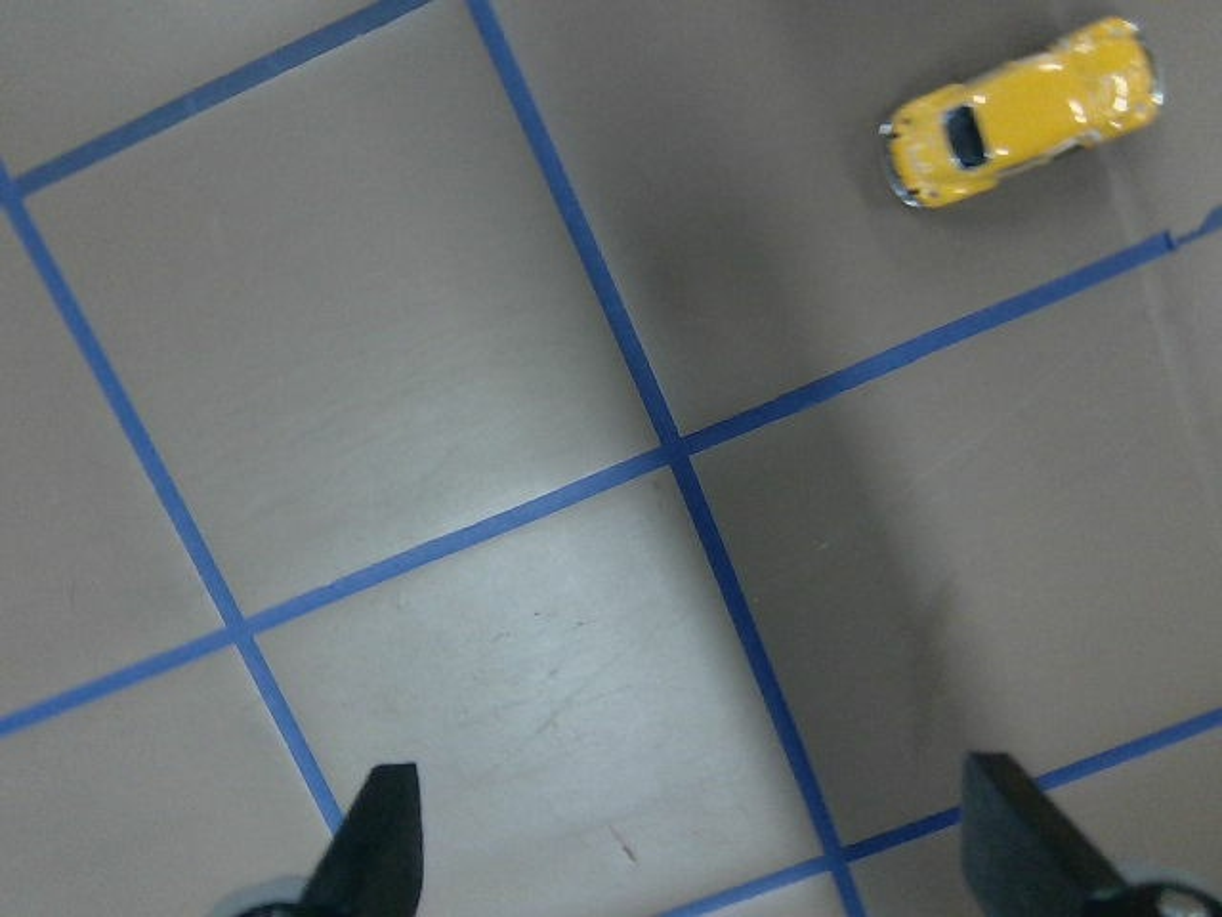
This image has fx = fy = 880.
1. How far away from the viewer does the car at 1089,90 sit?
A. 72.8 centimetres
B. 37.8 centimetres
B
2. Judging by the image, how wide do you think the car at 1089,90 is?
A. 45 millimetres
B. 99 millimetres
A
